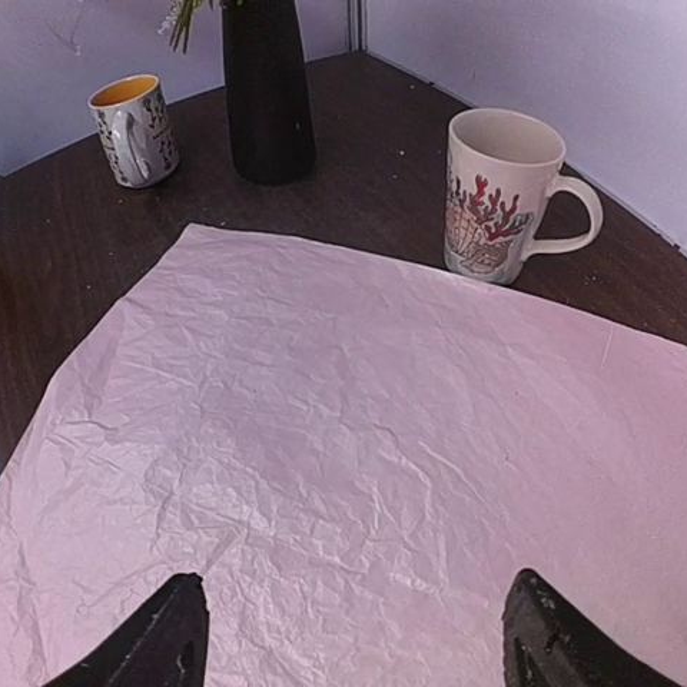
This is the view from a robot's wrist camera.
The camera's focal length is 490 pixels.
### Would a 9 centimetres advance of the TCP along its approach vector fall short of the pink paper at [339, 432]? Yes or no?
yes

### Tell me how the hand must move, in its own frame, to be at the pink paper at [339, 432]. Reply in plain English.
It's 0.6 centimetres to the left, 10.9 centimetres down and 22.2 centimetres forward.

